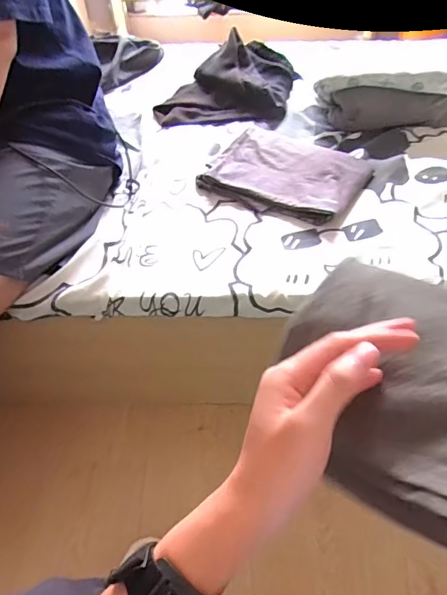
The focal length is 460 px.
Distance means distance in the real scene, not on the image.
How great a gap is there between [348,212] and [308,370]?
595mm

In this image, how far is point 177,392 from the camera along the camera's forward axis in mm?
955

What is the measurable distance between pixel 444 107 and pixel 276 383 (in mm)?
950

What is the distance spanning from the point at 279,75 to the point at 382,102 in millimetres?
268

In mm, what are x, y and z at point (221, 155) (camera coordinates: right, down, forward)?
(-3, -287, 927)

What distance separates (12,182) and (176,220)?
0.895ft

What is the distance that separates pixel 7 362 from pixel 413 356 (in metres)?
0.773

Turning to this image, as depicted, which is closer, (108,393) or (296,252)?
(296,252)

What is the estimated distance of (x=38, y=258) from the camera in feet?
2.366

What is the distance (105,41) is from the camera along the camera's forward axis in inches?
45.86

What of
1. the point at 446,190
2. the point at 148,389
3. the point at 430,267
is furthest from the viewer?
the point at 148,389

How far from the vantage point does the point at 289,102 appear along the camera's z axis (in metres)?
1.082

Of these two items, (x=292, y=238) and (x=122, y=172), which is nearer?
(x=292, y=238)

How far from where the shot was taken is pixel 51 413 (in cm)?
90.7

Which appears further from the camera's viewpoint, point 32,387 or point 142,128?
point 142,128

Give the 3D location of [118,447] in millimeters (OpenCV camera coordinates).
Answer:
(-210, 300, 919)

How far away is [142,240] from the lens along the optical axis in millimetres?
794

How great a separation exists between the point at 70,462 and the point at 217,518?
0.720m

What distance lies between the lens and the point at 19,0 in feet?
2.164

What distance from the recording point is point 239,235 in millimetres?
793

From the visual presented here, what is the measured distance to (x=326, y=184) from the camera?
849 millimetres

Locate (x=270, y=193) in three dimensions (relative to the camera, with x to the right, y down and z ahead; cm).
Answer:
(8.5, -18.9, 83.9)

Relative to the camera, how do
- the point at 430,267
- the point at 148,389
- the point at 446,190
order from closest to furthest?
1. the point at 430,267
2. the point at 446,190
3. the point at 148,389
